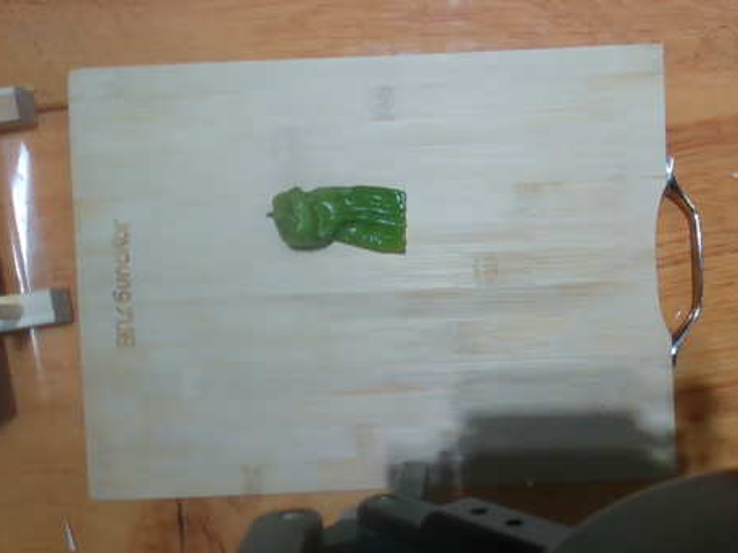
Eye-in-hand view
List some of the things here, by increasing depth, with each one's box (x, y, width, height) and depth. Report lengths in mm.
- green pepper: [267, 185, 139, 68], 400 mm
- wooden cutting board: [69, 45, 606, 453], 412 mm

